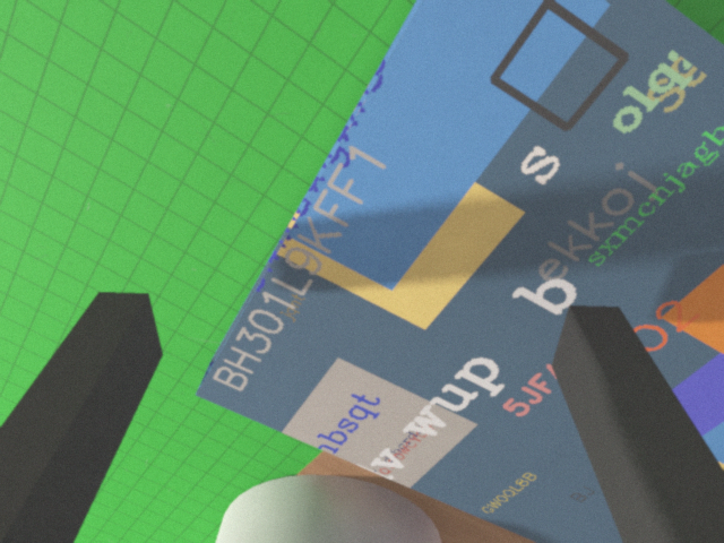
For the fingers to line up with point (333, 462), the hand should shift 0.011 m left.
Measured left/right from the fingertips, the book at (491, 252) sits 0.035 m right.
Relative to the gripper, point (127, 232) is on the left.
